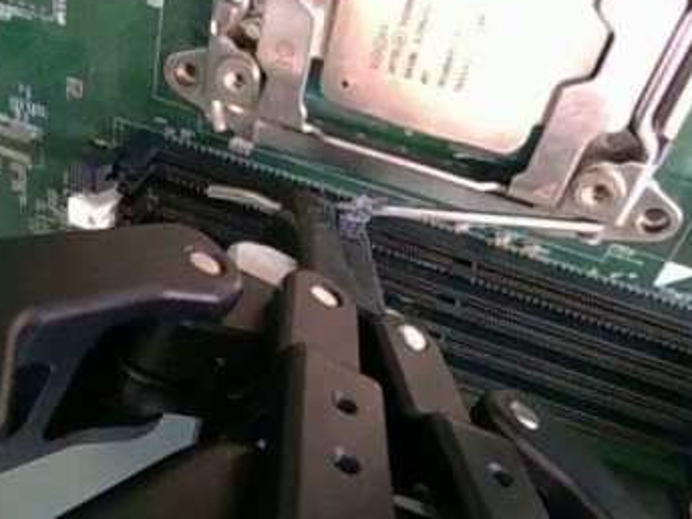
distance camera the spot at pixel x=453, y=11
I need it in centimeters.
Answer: ~13.4 centimeters
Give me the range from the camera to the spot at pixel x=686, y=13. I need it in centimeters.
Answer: ~12.9 centimeters
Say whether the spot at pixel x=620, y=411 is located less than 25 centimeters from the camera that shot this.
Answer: yes
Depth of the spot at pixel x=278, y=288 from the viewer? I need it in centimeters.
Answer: ~12.0 centimeters
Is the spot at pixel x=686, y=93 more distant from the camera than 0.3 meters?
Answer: no
